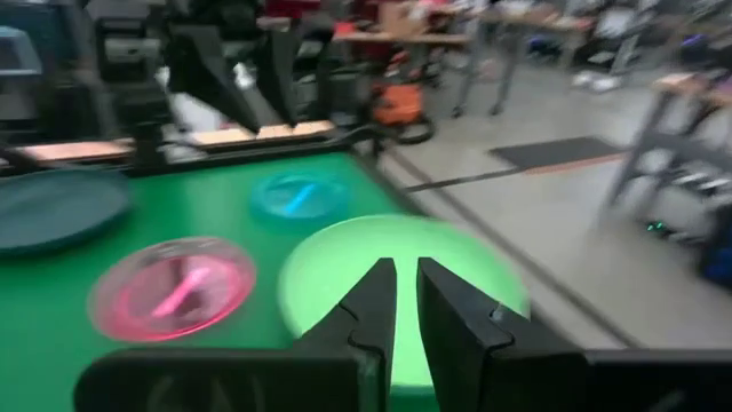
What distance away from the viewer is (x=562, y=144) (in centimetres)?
331.8

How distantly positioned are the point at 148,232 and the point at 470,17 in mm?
3571

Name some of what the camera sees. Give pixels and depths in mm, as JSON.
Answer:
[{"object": "light green plate", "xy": [344, 258], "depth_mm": 467}]

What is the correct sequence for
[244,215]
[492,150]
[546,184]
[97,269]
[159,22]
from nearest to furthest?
[159,22]
[97,269]
[244,215]
[546,184]
[492,150]

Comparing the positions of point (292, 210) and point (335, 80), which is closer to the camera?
point (292, 210)

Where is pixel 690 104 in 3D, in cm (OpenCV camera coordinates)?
(196.0, -63.0, 222.7)

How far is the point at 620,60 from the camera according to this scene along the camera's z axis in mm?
4867

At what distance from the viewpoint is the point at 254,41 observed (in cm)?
29.4

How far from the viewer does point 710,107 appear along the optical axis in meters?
2.166

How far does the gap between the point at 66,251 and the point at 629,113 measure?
5260 millimetres

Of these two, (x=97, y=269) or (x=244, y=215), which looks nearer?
(x=97, y=269)

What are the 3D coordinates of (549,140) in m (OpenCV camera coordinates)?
(1.683, -0.631, 3.406)

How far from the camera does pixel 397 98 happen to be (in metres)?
3.147

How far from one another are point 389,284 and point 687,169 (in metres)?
2.992

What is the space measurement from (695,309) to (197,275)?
215.1cm

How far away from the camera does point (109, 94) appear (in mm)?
534

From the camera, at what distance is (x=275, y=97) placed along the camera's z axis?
285 millimetres

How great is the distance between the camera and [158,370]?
35 mm
